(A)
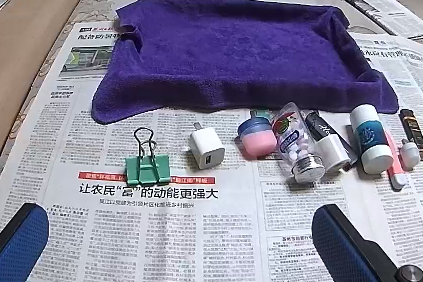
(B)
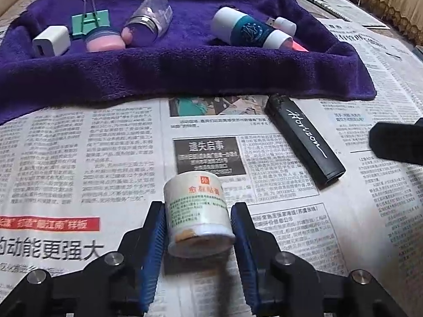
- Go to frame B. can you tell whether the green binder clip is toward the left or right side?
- left
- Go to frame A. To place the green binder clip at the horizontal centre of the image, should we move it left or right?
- right
